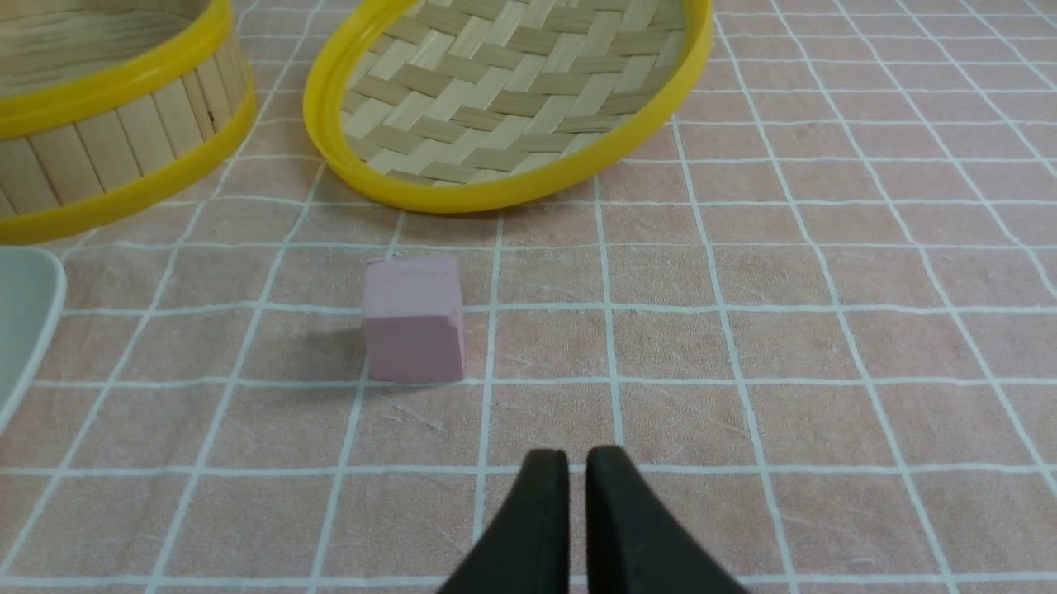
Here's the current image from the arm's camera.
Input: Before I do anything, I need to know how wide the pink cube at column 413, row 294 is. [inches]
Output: Approximately 1.4 inches.
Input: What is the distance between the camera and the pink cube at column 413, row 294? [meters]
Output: Roughly 0.272 meters from the viewpoint.
